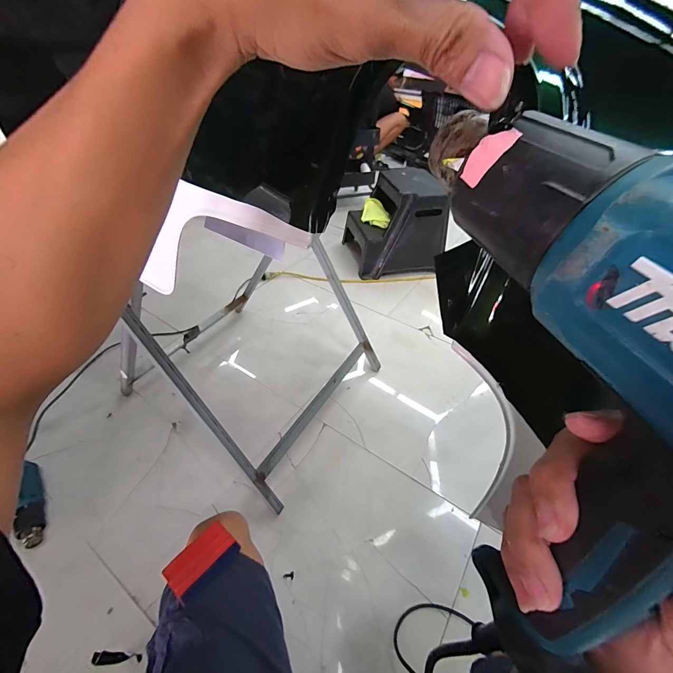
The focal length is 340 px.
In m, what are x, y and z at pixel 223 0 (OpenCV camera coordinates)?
(-0.037, -0.110, 0.109)

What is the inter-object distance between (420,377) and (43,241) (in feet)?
3.735

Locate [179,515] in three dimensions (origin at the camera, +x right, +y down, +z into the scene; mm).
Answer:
(-401, 456, 854)

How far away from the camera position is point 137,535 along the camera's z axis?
32.11 inches

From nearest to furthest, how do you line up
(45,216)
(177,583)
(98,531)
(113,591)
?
(45,216)
(177,583)
(113,591)
(98,531)

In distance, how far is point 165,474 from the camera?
3.052ft

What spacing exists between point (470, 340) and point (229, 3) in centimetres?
22.8

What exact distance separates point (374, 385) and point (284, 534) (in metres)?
0.503

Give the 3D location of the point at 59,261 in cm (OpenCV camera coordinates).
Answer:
(-11.8, -3.2, 14.3)

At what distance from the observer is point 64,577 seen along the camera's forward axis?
2.437 feet

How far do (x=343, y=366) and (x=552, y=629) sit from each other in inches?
37.91

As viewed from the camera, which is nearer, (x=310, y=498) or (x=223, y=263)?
(x=310, y=498)

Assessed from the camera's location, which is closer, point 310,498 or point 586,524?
point 586,524

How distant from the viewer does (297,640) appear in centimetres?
68.0

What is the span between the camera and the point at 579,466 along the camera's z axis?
0.140 meters

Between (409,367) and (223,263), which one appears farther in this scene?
(223,263)

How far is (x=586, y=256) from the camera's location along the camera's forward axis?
0.343ft

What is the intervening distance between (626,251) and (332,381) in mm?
970

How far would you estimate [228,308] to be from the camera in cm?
133.1

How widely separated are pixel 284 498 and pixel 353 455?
22.3 cm

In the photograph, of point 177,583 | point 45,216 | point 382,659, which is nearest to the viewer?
point 45,216

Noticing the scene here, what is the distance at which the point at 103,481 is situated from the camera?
896mm

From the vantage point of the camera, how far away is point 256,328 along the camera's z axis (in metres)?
1.297
